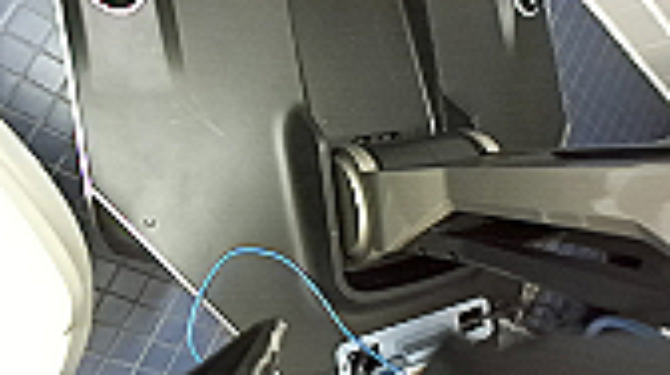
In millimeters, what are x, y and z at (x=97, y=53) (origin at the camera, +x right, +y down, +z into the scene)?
(-232, -144, 355)

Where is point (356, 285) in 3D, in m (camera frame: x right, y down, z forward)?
(0.029, 0.096, 0.391)

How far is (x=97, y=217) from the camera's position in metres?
0.34

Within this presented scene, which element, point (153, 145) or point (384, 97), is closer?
point (153, 145)

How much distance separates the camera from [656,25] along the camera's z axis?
3.069 feet

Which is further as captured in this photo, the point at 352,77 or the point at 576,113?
the point at 576,113

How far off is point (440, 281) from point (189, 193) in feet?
0.99

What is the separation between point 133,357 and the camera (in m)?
0.63

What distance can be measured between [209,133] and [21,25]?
44.0cm

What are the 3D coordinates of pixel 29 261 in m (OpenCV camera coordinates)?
(-0.177, 0.038, 0.209)

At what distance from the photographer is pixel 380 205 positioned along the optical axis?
328 mm

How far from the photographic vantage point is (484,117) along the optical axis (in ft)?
1.75

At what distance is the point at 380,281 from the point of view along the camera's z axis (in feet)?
1.33

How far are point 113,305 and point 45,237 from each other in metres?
0.48

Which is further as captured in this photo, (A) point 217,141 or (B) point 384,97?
(B) point 384,97

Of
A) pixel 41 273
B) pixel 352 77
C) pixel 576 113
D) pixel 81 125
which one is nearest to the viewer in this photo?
pixel 41 273

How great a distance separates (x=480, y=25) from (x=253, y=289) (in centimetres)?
48.8

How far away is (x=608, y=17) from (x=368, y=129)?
37.39 inches

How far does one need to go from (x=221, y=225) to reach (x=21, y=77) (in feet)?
1.52

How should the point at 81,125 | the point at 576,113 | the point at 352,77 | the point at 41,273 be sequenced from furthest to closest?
1. the point at 576,113
2. the point at 352,77
3. the point at 81,125
4. the point at 41,273

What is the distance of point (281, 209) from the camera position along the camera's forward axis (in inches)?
15.92

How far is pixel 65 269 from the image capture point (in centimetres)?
21.3

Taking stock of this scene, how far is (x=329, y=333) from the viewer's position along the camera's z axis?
40.7 centimetres
